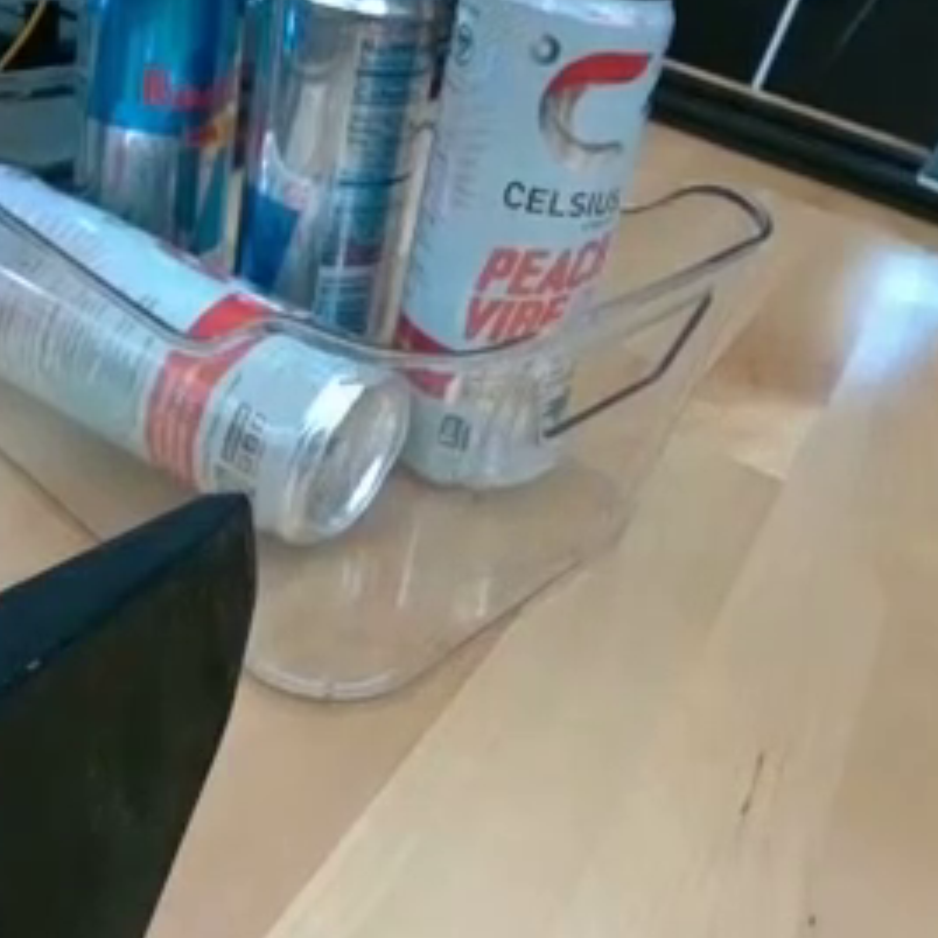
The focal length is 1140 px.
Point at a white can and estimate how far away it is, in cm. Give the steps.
Pixel: (264, 418)
Opposite edges: (95, 428), (190, 261)
Apparent size = sqrt((190 - 95)^2 + (428 - 261)^2) = 192 px
True size ≈ 5.3 cm
Distance from the camera = focal length * true size / apparent size = 1140 * 5.3 / 192 = 31.5 cm
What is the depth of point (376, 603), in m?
0.315
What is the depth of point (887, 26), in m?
1.047
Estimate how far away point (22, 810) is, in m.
0.068
